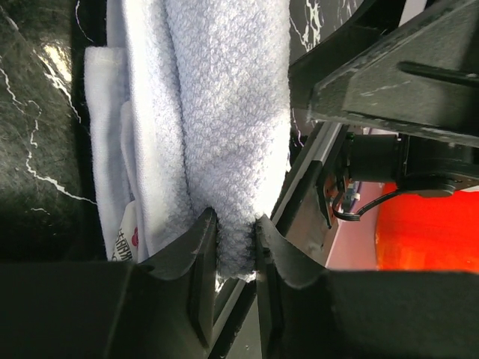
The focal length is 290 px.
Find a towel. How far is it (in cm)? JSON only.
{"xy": [205, 114], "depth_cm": 12.3}
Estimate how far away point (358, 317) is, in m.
0.030
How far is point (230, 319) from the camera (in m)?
0.213
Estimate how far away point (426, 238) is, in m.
0.612
